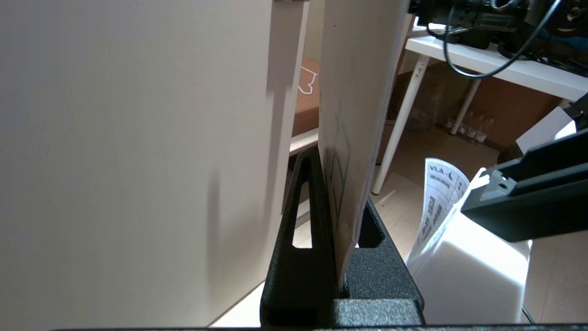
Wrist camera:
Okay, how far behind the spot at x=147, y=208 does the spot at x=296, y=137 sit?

49.7 cm

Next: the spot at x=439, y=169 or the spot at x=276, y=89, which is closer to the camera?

the spot at x=439, y=169

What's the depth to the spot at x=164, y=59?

41.1 cm

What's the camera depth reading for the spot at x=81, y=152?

38.7 cm

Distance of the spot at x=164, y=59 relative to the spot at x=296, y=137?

62.6 cm

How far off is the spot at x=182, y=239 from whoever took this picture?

61.3 cm

